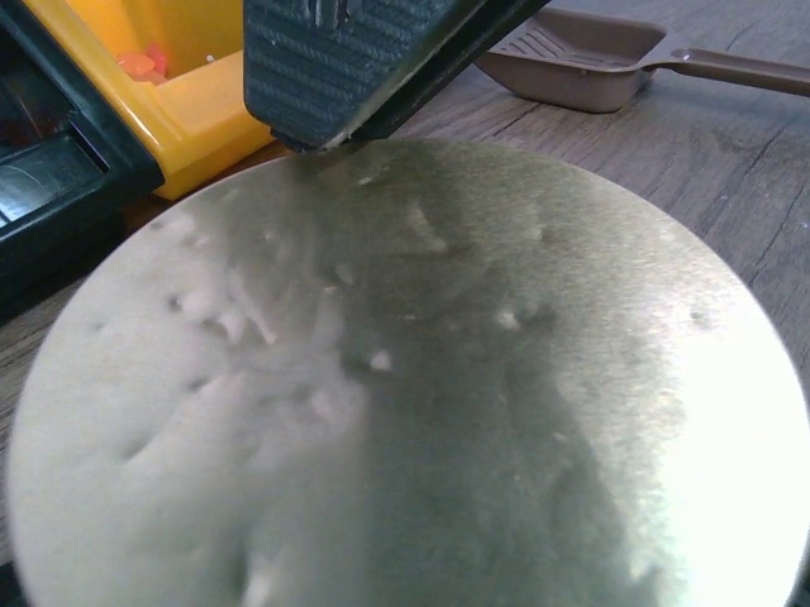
Q: How do I get my jaws over to the orange bin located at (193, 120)? Need all three directions.
1. left by 0.08 m, up by 0.06 m, forward by 0.11 m
2. right by 0.08 m, up by 0.06 m, forward by 0.11 m
3. right by 0.08 m, down by 0.06 m, forward by 0.11 m
4. left by 0.08 m, down by 0.06 m, forward by 0.11 m
A: 1
Q: How do I get my jaws over to the round disc? Need all three directions.
1. left by 0.00 m, down by 0.04 m, back by 0.03 m
2. left by 0.00 m, up by 0.04 m, back by 0.03 m
A: 2
Q: How do I get my jaws over to the brown slotted scoop? Need all three directions.
1. left by 0.13 m, down by 0.08 m, forward by 0.26 m
2. right by 0.13 m, down by 0.08 m, forward by 0.26 m
3. left by 0.13 m, up by 0.08 m, forward by 0.26 m
4. right by 0.13 m, up by 0.08 m, forward by 0.26 m
A: 4
